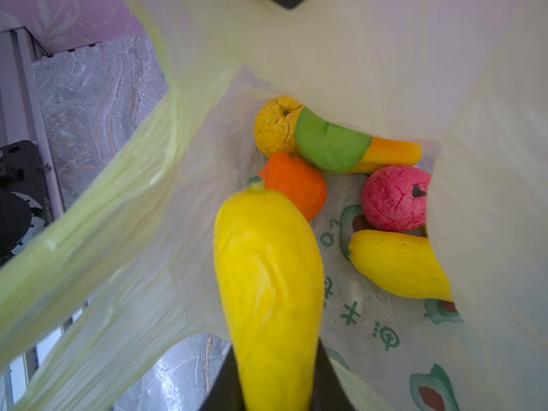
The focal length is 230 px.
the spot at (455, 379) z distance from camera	216 mm.
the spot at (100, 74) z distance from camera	319 mm.
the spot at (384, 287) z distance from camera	209 mm.
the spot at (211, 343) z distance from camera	211 mm.
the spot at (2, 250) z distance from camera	203 mm.
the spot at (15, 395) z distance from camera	187 mm.
